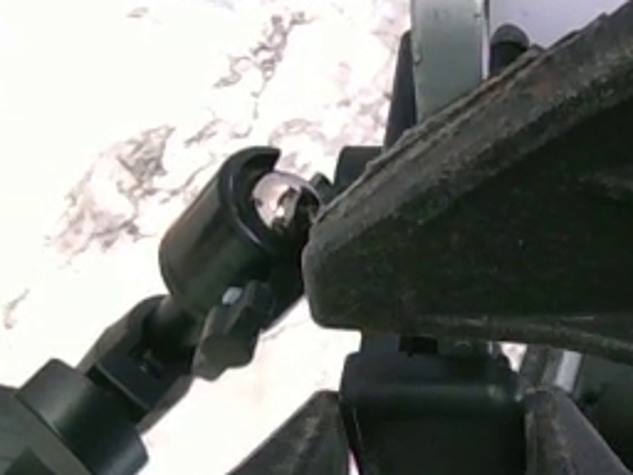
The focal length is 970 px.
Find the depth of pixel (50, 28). Depth: 46 cm.
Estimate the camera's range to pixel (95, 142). Looks like 43 cm.
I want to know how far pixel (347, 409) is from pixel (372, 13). Best guess: 50 cm.
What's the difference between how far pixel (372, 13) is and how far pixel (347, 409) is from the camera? Pixel (372, 13) is farther by 48 cm.
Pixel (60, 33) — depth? 46 cm or so.
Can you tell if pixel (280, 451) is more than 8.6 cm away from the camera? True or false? True
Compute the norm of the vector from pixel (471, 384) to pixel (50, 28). That's roughly 37 cm.
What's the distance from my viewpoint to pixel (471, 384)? That's 13 cm.
